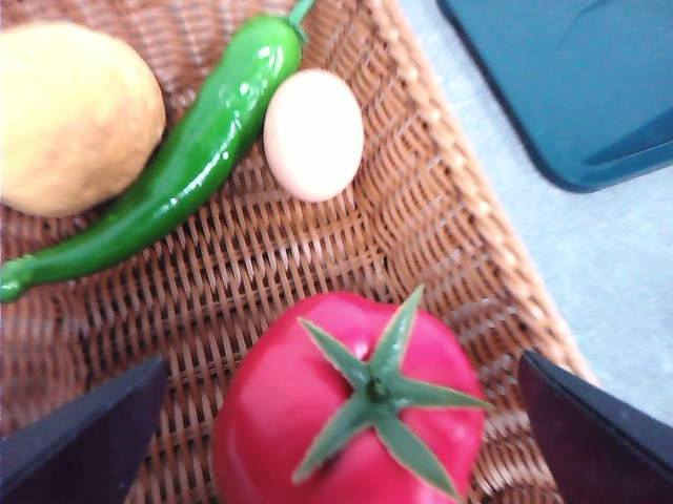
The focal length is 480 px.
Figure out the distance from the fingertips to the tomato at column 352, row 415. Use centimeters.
1.2 centimeters
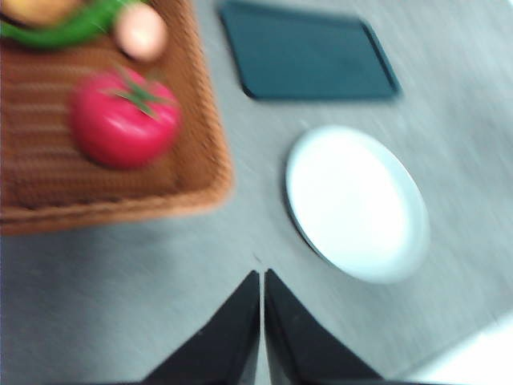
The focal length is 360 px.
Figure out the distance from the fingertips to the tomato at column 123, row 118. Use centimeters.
19.6 centimeters
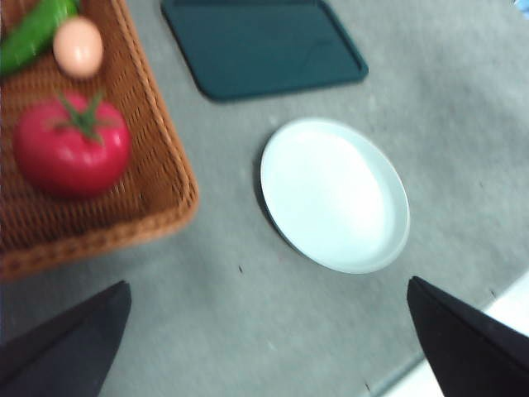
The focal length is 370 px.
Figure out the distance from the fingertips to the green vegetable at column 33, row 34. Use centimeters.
35.7 centimeters
